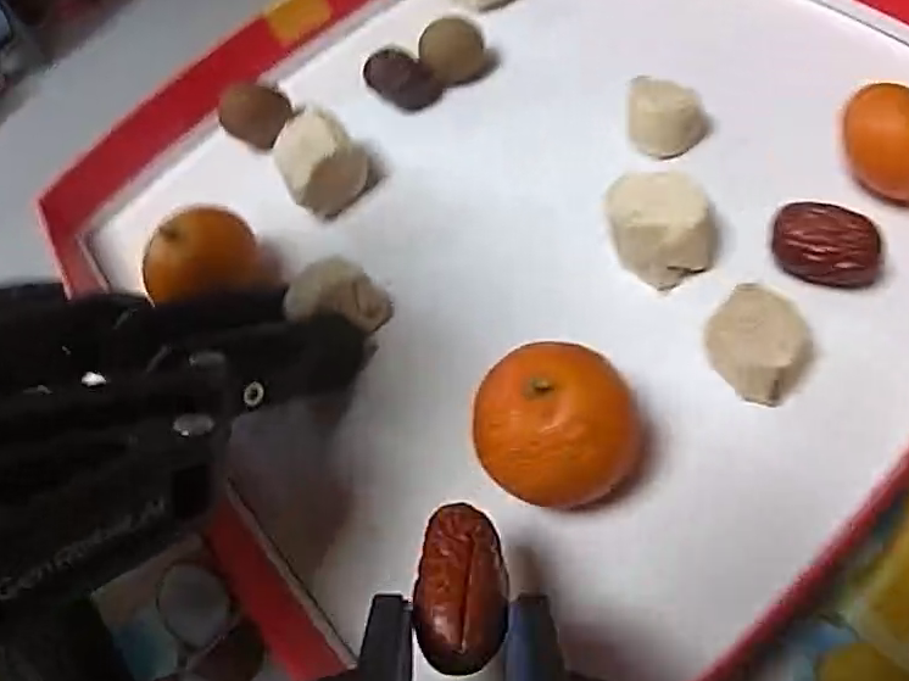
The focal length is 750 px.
Input: What's the spatial distance between the date located at (464, 578) and the tray located at (478, 225) in m? Return JSON.
Output: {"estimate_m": 0.111}
Input: Camera distance of the tray located at (478, 225) in m? Return JSON.
Output: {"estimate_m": 0.200}
Input: Not the length, the width: how wide is the date located at (464, 578) in m? Return JSON.
Output: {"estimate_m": 0.016}
